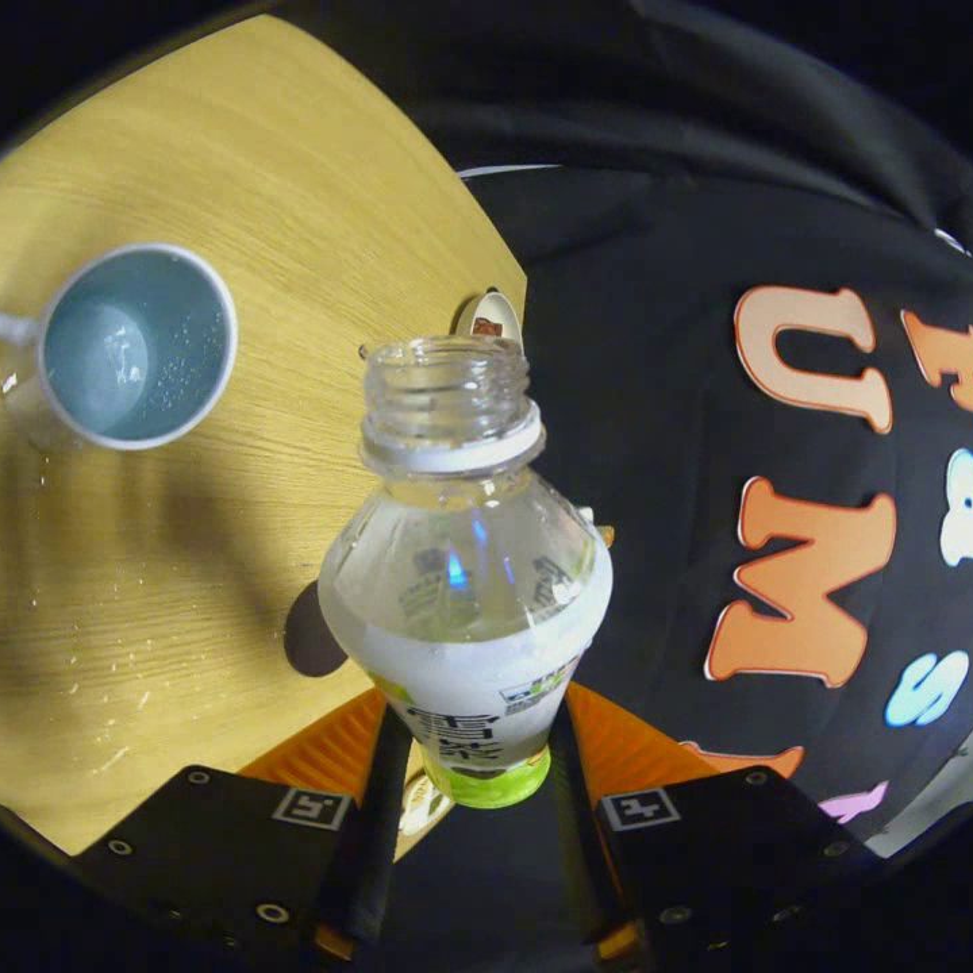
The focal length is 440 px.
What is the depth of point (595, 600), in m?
0.082
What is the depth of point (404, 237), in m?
0.387
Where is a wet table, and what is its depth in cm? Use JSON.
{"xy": [176, 595], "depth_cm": 19.8}
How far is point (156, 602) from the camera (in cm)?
18.5
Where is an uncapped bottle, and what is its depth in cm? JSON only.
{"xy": [468, 595], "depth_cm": 7.4}
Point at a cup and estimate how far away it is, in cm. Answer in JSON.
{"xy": [138, 346], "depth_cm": 14.9}
